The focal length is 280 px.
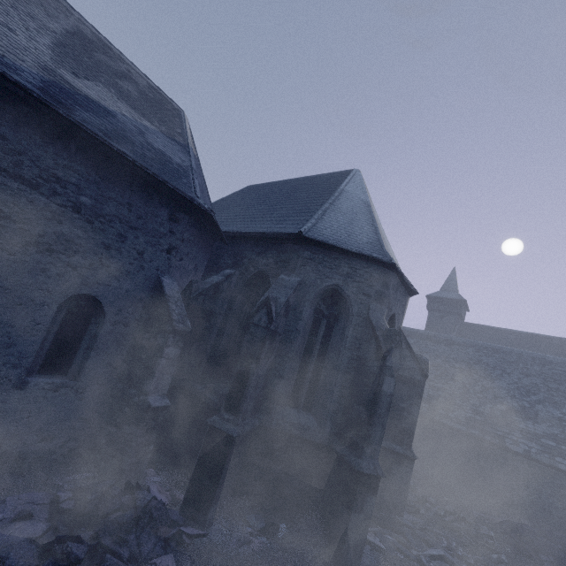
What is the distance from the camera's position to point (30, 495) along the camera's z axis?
5.09 metres

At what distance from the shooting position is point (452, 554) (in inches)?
326

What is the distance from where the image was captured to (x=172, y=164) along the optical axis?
26.4 ft

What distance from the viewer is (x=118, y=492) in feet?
18.2

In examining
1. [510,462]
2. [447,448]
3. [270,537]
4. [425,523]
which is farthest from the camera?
[447,448]

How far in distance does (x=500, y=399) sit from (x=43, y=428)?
70.9 feet

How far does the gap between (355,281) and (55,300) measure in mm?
7264

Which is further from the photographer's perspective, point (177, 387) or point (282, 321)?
point (177, 387)

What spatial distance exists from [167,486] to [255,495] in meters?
2.30

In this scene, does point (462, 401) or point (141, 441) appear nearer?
point (141, 441)

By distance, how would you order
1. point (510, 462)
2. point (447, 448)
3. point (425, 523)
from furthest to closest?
point (447, 448)
point (510, 462)
point (425, 523)

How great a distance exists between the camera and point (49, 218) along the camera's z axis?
578 cm

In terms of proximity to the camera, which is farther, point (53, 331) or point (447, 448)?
point (447, 448)

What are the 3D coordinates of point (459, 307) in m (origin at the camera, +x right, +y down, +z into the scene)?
(20.81, 2.87, 33.38)

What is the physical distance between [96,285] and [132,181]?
2.61m

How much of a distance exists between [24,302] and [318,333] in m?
6.85

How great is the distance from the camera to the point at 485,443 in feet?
49.5

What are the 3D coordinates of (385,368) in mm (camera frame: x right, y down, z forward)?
(2487, 2078, 6891)

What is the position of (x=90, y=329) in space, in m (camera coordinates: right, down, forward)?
(-4.57, 1.10, 6.72)

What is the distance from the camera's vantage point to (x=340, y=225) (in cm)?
909

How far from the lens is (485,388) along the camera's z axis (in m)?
17.9

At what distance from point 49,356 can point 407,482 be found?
10.4 metres

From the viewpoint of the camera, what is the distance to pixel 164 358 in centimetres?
695
